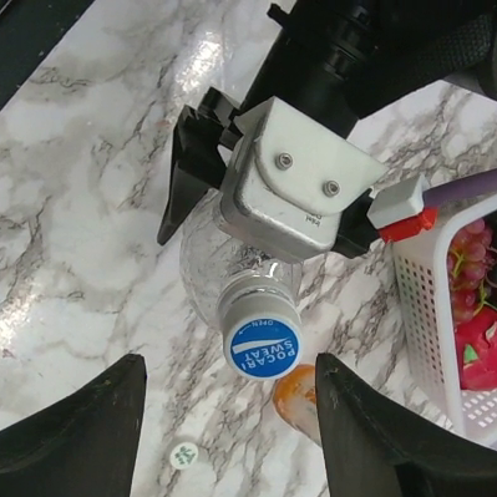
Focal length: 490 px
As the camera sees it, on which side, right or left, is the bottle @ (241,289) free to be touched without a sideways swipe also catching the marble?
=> Right
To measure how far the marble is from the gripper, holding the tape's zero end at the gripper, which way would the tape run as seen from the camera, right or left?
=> Left
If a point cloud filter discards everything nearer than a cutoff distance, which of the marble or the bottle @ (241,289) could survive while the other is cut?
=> The marble
